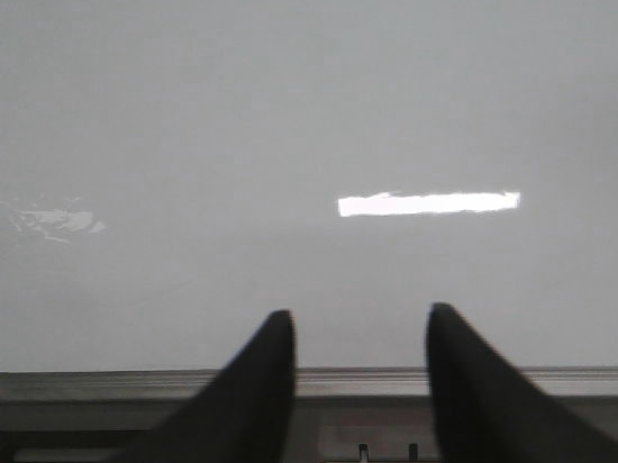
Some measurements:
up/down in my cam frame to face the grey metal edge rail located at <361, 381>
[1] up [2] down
[2] down
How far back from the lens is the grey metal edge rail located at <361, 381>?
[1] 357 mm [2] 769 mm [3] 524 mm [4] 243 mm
[1] 357 mm
